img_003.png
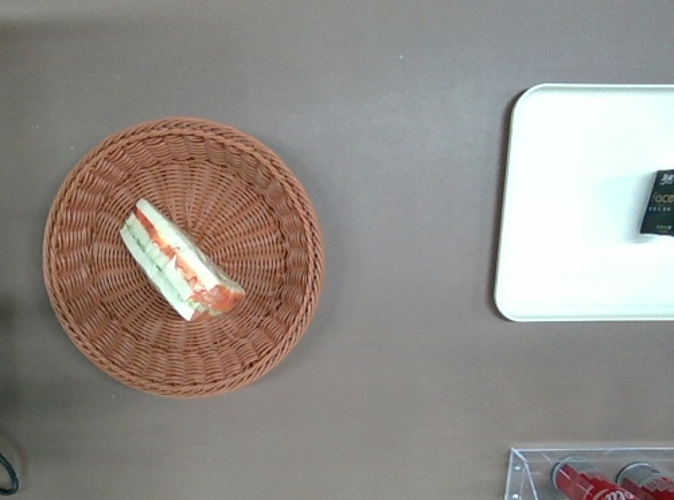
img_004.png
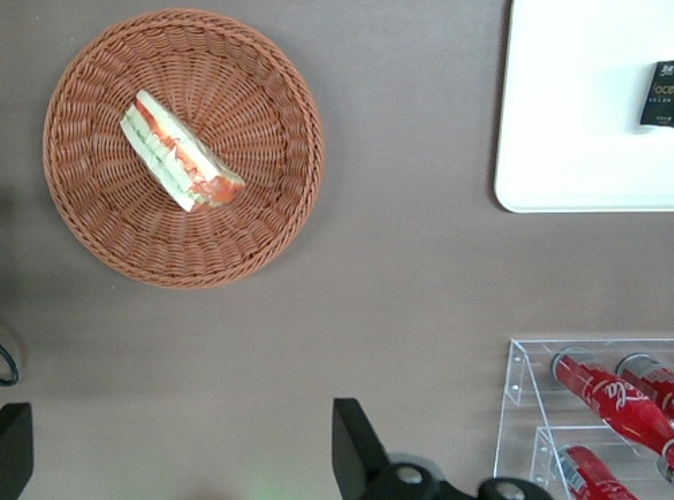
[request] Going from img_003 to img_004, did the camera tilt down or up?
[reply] Down
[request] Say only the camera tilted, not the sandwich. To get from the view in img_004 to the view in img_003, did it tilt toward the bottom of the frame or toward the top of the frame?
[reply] Toward the top of the frame
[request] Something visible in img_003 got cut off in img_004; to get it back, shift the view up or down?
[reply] Up
